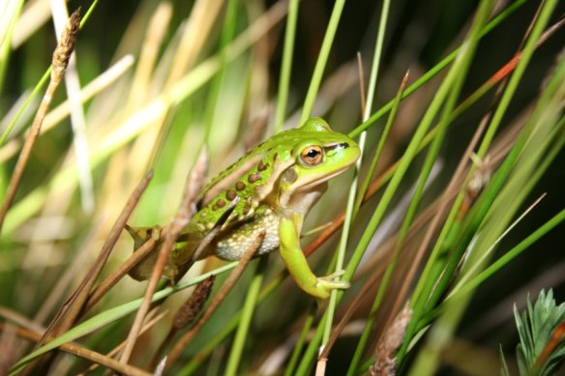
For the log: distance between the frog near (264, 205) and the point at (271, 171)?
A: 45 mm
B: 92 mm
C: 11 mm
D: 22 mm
C
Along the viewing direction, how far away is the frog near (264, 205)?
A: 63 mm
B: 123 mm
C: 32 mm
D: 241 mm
D
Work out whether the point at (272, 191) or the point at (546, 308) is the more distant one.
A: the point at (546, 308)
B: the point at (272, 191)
B
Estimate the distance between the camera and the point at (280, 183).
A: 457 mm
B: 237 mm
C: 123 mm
B
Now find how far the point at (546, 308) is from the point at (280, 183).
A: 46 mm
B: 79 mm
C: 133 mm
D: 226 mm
B
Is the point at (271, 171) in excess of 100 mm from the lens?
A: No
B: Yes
B
